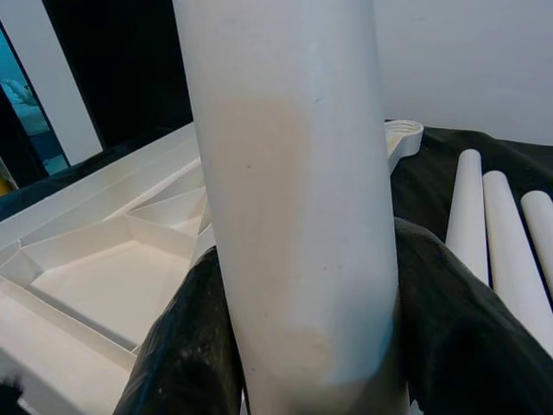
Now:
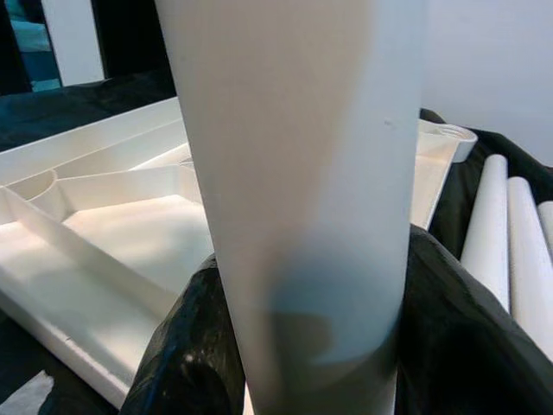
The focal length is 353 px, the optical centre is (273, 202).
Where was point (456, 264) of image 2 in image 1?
on the gripper
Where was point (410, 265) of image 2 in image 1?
on the gripper
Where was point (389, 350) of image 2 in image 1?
on the gripper
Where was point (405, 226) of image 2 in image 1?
on the gripper
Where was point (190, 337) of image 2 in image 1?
on the gripper
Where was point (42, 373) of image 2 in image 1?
out of view
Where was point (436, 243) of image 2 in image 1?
on the gripper
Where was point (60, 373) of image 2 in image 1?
out of view
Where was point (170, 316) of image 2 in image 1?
on the gripper
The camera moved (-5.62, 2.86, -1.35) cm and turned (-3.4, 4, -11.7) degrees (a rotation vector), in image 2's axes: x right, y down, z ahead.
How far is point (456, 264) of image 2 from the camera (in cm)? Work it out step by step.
Same point in image 1: it moves with the camera, so can't triangulate
Estimated depth: about 6.5 cm
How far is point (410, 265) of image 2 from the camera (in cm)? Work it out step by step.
Same point in image 1: it moves with the camera, so can't triangulate
Estimated depth: about 6.5 cm
